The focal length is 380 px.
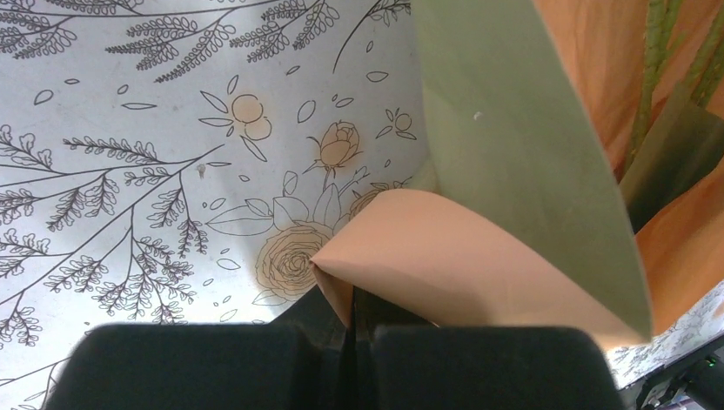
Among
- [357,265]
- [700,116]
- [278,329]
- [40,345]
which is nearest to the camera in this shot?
[278,329]

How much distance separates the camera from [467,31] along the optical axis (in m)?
0.144

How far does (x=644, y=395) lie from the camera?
1.537 feet

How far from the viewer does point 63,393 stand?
0.099ft

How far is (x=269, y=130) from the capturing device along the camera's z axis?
0.137 meters

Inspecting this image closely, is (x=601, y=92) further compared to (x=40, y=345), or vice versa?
(x=601, y=92)

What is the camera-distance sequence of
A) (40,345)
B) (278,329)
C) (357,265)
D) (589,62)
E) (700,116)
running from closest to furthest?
(278,329) → (357,265) → (40,345) → (589,62) → (700,116)

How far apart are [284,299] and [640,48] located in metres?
0.218

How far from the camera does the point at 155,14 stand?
0.109 m

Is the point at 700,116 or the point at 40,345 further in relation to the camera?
the point at 700,116

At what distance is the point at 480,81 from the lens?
0.153 meters

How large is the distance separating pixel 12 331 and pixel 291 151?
11.9 centimetres

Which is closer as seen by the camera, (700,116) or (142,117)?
(142,117)

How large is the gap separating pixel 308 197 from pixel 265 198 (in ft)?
0.058

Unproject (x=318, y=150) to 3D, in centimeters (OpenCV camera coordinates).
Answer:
(-1.7, -2.2, 14.8)

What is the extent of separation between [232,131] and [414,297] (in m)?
0.085

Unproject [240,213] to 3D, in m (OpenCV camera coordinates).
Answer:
(-0.048, 0.003, 0.147)

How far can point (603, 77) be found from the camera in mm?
188

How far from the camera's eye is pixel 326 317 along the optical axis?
0.267ft

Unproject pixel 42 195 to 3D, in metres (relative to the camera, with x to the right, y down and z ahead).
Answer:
(-0.102, -0.003, 0.118)

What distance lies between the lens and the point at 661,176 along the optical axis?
0.220 m

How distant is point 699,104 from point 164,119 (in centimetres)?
27.1
